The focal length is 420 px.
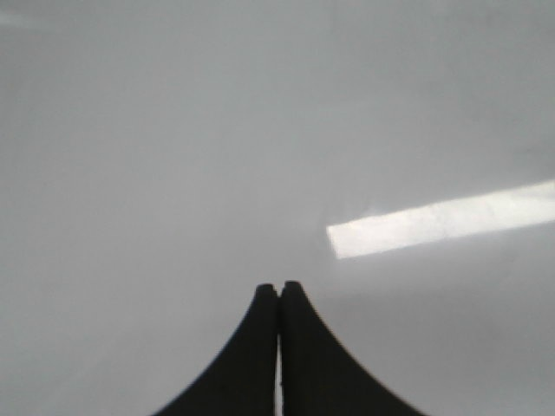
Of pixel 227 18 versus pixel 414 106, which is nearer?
pixel 414 106

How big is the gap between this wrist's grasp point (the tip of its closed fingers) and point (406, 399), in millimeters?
87

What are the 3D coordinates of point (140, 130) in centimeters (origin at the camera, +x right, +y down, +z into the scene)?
(-9.4, -4.6, 28.7)

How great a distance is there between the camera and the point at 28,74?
36.8 centimetres

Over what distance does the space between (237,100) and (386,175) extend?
0.359 feet

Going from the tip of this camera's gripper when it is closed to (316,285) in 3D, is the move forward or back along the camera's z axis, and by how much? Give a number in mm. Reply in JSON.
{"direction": "forward", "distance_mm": 84}

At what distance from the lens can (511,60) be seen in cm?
21.3

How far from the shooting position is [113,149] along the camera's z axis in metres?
0.289

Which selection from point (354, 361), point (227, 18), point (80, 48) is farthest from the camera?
point (80, 48)

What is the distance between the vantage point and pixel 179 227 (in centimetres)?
24.2

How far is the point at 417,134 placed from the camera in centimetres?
21.3

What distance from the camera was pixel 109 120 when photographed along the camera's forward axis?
0.303 meters

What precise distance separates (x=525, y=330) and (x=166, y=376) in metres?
0.162

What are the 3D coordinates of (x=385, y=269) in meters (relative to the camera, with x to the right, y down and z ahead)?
(0.047, 0.032, 0.193)

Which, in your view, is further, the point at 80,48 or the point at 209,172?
the point at 80,48

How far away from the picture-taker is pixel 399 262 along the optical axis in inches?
7.58

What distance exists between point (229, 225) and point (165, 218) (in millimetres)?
44

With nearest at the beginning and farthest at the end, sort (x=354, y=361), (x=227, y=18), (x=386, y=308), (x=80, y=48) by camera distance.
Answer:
(x=354, y=361) < (x=386, y=308) < (x=227, y=18) < (x=80, y=48)

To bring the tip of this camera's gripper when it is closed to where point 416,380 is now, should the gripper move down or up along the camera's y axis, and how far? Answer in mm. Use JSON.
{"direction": "down", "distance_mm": 42}

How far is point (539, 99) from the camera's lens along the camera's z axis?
7.89 inches

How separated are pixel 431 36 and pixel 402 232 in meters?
0.115

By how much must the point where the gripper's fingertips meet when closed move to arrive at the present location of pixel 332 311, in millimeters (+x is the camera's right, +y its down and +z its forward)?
(23, 20, 78)

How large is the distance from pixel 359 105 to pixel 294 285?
148mm

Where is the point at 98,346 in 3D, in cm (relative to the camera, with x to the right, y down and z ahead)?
(-9.8, 7.9, 23.0)

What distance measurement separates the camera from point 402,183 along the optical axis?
0.206m

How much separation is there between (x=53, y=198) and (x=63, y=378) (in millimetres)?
120

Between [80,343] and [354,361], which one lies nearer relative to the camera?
[354,361]
